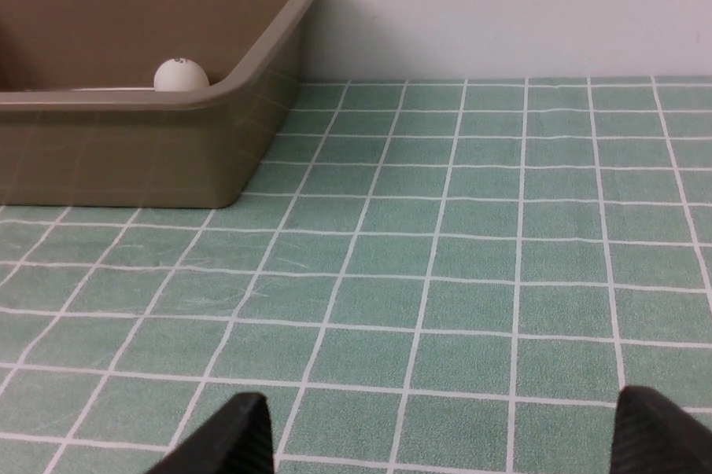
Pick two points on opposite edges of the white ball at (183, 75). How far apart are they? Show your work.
Physical size ≈ 3.7 cm
Opposite edges: (155, 75), (205, 75)
Apparent size = 205 − 155 = 50 px
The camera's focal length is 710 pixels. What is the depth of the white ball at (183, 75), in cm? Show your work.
Depth = focal length × physical size / apparent size = 710 × 3.7 / 50 = 52.5 cm
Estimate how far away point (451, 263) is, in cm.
39.5
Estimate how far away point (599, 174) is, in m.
0.46
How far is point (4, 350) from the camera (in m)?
0.36
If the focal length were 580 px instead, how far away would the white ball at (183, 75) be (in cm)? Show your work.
Depth = focal length × physical size / apparent size = 580 × 3.7 / 50 = 42.9 cm
